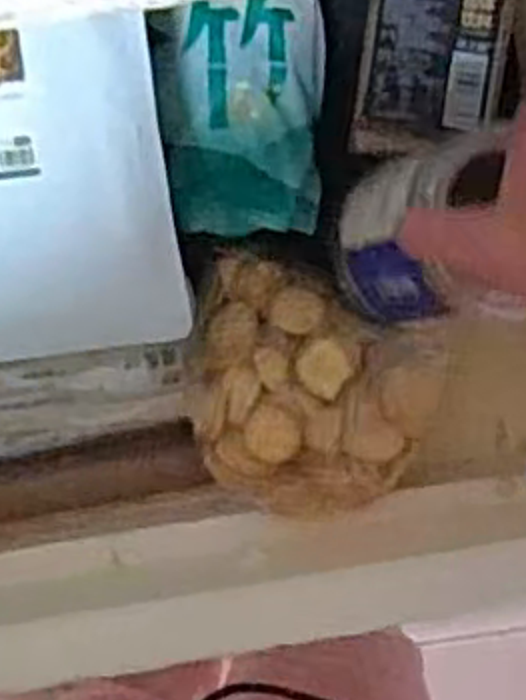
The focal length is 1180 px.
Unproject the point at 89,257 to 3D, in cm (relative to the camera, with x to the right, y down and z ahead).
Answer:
(-7.6, -4.1, 52.4)

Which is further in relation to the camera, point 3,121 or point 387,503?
point 387,503

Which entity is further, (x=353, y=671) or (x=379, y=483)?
(x=353, y=671)

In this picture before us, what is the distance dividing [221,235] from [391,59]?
0.120m

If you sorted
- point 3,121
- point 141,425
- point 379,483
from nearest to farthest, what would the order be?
point 3,121 < point 379,483 < point 141,425

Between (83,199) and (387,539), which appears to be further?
(387,539)

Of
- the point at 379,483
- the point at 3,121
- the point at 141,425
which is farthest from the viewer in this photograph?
the point at 141,425

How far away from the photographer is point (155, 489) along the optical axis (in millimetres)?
629

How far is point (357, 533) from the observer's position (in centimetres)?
60.1

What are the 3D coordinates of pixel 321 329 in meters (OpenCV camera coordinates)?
(0.029, -0.010, 0.576)

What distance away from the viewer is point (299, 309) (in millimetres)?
584

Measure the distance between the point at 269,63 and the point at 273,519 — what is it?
8.92 inches

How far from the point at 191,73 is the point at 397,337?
160mm

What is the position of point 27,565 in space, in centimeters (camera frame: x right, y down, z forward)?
(-11.6, 10.6, 58.4)

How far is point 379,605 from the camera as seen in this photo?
1.642ft

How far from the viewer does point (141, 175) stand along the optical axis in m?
0.518

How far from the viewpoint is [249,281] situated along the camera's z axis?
1.954ft

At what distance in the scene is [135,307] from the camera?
53.0 cm

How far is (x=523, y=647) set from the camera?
1330 mm

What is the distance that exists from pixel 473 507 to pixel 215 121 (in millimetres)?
232

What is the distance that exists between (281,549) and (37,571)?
12.2cm

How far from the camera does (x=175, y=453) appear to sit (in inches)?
25.08

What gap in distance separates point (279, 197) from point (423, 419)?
0.428 feet
